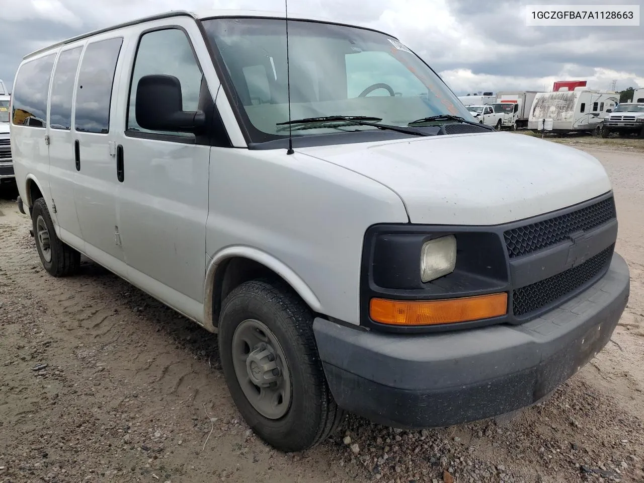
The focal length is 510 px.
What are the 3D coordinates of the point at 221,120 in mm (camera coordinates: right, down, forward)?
(-488, -588, 2477)

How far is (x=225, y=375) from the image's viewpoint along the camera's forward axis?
9.07 ft

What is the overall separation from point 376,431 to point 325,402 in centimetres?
65

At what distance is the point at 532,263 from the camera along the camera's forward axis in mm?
1999

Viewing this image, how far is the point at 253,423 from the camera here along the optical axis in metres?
2.62

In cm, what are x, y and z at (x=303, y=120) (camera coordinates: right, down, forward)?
(-9, -60, 254)

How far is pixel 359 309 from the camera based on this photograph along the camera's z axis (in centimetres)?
193

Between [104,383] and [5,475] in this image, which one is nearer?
[5,475]

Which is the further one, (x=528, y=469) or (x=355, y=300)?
(x=528, y=469)

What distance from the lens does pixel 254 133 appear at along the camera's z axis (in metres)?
2.42

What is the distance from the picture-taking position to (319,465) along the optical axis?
247 cm

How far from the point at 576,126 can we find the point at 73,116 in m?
30.5

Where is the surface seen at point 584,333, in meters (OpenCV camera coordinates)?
(1.12, 0.39, 2.17)

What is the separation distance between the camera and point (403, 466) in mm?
2457

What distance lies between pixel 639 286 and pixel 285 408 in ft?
12.6

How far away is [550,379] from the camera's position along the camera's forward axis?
2.04 m

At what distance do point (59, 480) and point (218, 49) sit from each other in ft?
7.32

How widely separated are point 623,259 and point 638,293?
185 centimetres

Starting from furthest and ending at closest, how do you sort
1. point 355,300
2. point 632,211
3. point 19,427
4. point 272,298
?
1. point 632,211
2. point 19,427
3. point 272,298
4. point 355,300

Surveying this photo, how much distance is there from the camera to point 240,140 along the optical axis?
2410 millimetres

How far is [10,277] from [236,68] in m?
4.12

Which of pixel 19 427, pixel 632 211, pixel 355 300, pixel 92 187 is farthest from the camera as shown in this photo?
pixel 632 211

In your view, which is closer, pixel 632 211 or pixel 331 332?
pixel 331 332
